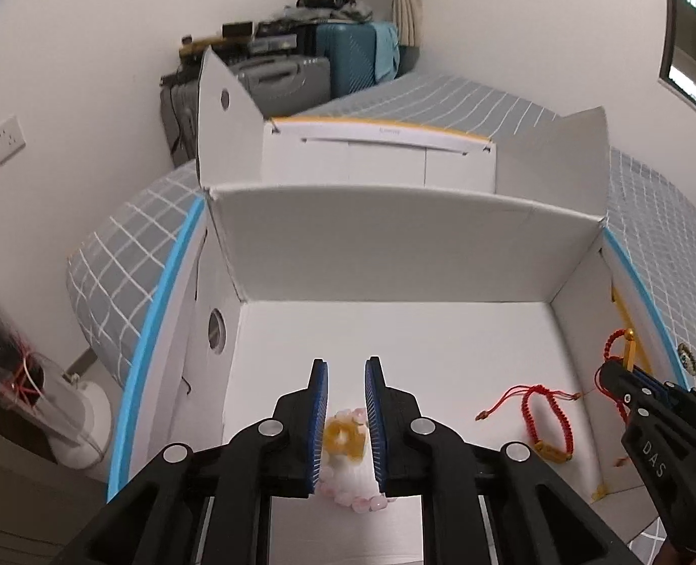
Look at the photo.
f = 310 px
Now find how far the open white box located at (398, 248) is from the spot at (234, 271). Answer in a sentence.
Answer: Measured in 3D, the distance from the spot at (234, 271) to the open white box located at (398, 248) is 13.3cm.
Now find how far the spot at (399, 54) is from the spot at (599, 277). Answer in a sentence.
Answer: Measured in 3D, the distance from the spot at (599, 277) to the spot at (399, 54) is 128.5cm.
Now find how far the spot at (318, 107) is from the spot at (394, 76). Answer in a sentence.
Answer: Measured in 3D, the distance from the spot at (394, 76) to the spot at (318, 107) is 49.1cm.
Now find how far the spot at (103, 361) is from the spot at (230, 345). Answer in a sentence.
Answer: Measured in 3D, the distance from the spot at (230, 345) to the spot at (103, 361) is 21.6cm.
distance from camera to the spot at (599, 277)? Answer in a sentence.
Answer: Judging by eye, the spot at (599, 277) is 21.5cm from the camera.
